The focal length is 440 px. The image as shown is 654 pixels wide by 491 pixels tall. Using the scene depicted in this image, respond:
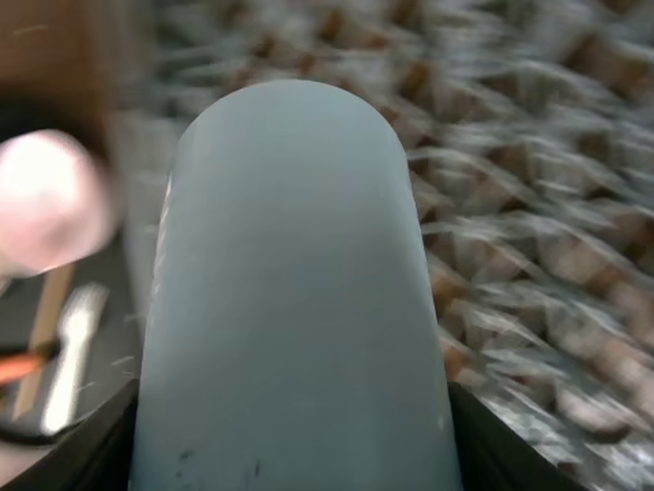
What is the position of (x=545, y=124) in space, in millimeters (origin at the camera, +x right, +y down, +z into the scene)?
(149, -82, 312)

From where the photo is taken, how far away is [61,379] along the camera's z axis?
426 mm

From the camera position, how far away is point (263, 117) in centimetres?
9.2

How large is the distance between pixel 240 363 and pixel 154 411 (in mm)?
18

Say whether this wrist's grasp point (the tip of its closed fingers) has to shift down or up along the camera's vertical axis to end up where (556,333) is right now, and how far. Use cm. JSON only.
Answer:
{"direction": "down", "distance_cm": 2.8}

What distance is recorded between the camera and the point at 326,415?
0.219ft

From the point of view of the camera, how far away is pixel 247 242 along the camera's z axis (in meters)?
0.08

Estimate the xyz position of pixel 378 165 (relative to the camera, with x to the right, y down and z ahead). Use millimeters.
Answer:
(11, -17, 97)

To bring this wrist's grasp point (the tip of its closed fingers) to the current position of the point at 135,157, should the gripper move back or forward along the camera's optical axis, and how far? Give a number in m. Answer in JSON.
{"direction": "forward", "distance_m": 0.197}

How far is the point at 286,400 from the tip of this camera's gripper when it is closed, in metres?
0.03

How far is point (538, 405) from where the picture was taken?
1.092ft

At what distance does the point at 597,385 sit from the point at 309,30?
33.4 cm

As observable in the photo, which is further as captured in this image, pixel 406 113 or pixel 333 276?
pixel 406 113

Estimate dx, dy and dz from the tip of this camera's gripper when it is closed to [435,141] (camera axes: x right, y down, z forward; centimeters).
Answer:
(8.6, -11.0, 23.3)

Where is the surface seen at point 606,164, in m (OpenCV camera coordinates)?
(0.186, -0.054, 0.308)

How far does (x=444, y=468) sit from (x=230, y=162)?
0.222 feet

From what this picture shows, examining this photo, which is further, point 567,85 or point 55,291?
point 55,291

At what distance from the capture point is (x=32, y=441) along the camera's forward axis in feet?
1.46

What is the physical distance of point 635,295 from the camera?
1.043ft

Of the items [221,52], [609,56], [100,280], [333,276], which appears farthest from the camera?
[100,280]

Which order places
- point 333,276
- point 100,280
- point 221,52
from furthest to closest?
point 100,280, point 221,52, point 333,276

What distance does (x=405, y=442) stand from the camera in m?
0.07

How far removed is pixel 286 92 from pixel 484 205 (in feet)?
0.86

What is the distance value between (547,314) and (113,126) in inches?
15.48

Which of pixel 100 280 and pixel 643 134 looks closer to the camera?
pixel 643 134

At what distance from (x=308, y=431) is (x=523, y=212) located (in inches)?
11.71

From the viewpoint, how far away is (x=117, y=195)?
396 mm
